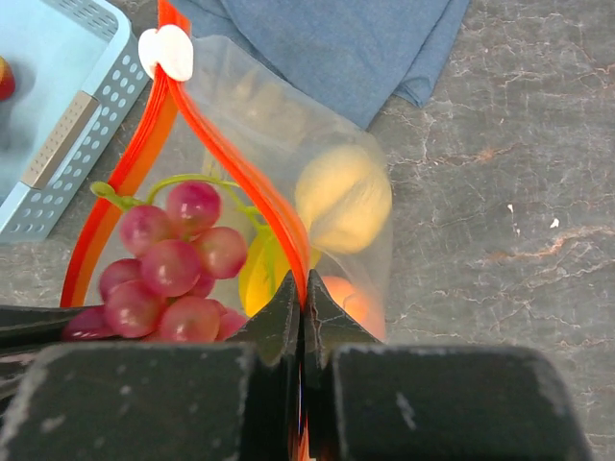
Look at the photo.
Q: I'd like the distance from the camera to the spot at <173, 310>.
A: 118mm
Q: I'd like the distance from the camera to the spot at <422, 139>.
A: 362mm
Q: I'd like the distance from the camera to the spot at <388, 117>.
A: 361mm
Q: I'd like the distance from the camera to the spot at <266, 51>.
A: 335mm
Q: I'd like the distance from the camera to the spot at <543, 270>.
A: 364mm
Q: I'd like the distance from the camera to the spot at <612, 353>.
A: 364mm
